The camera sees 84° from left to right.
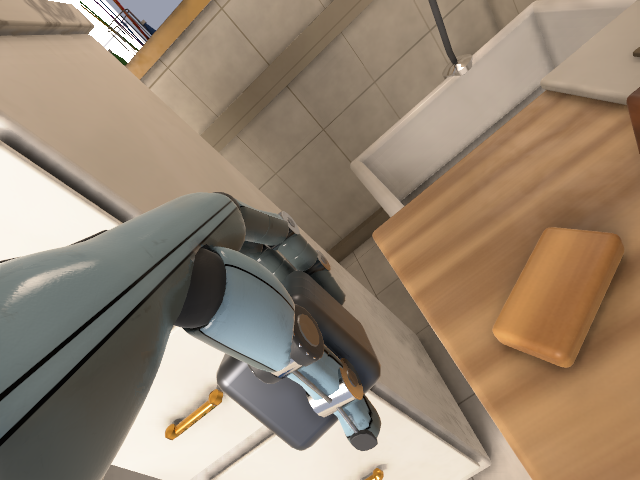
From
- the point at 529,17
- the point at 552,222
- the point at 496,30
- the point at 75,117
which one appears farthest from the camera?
the point at 496,30

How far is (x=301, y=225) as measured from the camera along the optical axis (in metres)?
1.834

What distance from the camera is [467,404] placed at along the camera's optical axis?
3.531ft

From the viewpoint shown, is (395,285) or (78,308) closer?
(78,308)

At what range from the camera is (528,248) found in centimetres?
30.1

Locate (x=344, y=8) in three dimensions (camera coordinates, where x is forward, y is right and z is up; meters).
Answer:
(1.375, 0.095, 0.899)

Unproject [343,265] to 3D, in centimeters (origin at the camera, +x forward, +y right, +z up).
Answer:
(191.4, 12.7, -13.8)

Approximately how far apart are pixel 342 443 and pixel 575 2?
1.347 m

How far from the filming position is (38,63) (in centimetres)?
45.8

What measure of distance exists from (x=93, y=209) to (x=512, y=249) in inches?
16.51

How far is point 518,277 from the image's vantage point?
11.45 inches

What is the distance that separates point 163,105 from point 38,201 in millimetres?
469

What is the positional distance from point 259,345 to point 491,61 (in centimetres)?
143.9

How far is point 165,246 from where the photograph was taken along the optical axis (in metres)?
0.092

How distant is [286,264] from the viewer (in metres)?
0.225

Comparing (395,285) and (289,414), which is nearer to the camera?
(289,414)

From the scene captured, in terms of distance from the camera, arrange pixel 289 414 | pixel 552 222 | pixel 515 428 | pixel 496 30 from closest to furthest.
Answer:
pixel 289 414
pixel 515 428
pixel 552 222
pixel 496 30

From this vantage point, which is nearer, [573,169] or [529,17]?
[573,169]

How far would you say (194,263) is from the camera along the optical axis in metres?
0.102

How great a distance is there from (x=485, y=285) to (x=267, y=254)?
0.198 m

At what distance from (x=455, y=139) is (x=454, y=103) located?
135 millimetres

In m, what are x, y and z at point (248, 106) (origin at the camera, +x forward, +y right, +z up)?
(1.483, -0.299, 0.559)

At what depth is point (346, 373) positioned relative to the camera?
15.0 centimetres
